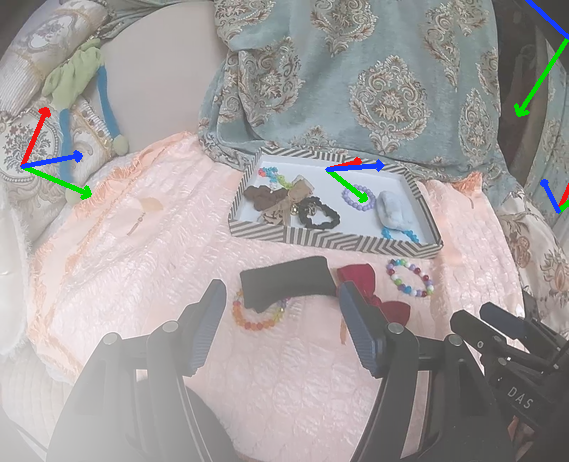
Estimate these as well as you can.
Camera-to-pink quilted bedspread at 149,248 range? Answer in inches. 10.3
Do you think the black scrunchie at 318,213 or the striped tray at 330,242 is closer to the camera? striped tray
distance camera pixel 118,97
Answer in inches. 19.0
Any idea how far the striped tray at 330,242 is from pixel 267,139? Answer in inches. 13.0
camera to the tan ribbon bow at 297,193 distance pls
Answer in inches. 13.6
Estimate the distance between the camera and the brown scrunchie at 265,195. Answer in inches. 13.9
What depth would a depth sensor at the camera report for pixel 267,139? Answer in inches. 19.7
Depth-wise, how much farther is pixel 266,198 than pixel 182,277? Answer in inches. 3.6
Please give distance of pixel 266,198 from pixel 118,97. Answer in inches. 26.9
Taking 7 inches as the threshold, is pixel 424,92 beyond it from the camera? yep
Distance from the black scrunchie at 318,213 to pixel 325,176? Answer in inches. 4.5
